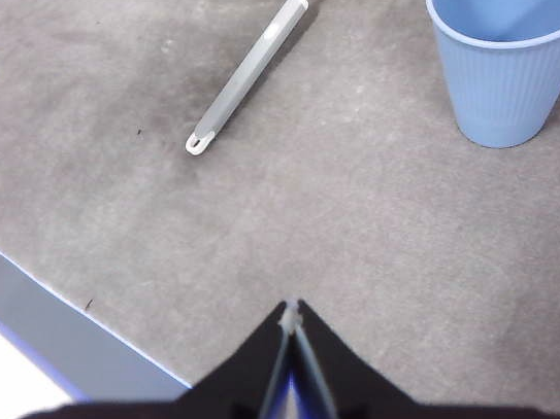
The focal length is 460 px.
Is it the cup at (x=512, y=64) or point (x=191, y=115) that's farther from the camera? point (x=191, y=115)
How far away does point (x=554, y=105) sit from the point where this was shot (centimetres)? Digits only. 30.4
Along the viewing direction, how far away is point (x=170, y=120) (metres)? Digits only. 0.420
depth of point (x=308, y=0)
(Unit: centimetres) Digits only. 42.6
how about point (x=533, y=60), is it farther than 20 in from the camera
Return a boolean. False
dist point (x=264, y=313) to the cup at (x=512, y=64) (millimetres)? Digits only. 204
